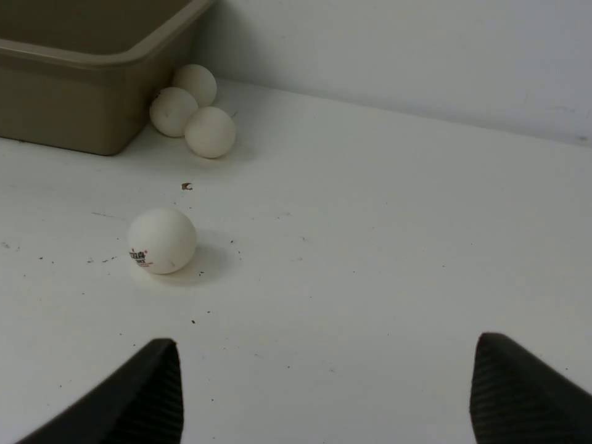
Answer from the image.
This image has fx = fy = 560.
Of the two, the spot at (x=4, y=94) and the spot at (x=291, y=422), the one nearest the camera is the spot at (x=291, y=422).
Comparing the spot at (x=218, y=256) and the spot at (x=545, y=39), the more distant object is the spot at (x=545, y=39).
Seen from the camera, the spot at (x=364, y=206) lies at a depth of 0.437 m.
Of the spot at (x=321, y=117) and the spot at (x=406, y=359), the one farther from the camera is the spot at (x=321, y=117).
As the crow flies, the spot at (x=291, y=422) to the spot at (x=218, y=256) is 0.132 m.
The vector from the spot at (x=4, y=94) to the spot at (x=321, y=117) has a length of 0.277 m.
